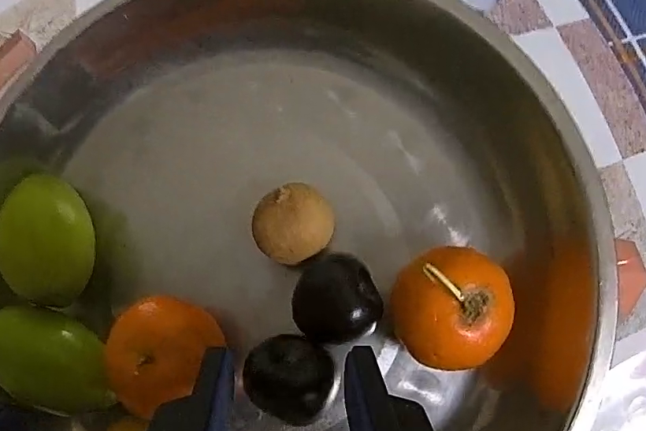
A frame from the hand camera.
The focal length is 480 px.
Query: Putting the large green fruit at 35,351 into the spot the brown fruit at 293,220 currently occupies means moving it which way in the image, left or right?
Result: right
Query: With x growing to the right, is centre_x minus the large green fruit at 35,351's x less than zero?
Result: no
